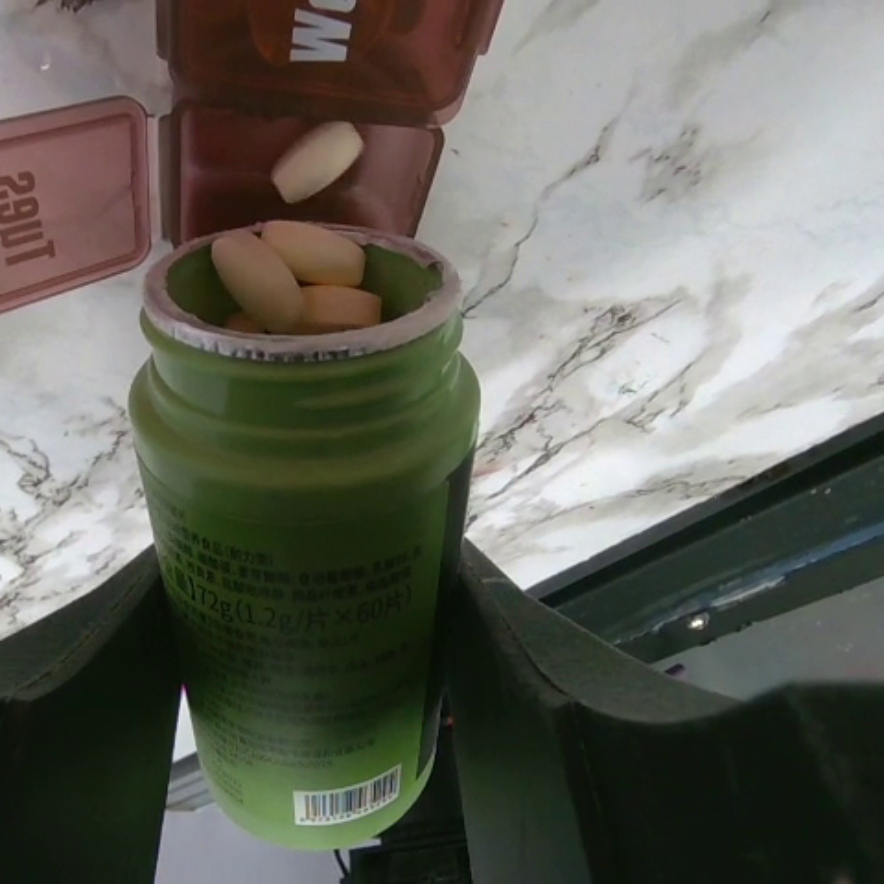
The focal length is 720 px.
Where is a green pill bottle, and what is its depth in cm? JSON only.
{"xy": [304, 461], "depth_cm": 8.6}
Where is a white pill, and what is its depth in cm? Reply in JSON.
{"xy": [256, 277], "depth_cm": 10.1}
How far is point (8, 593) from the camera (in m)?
0.249
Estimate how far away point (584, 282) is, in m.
0.160
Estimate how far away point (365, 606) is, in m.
0.098
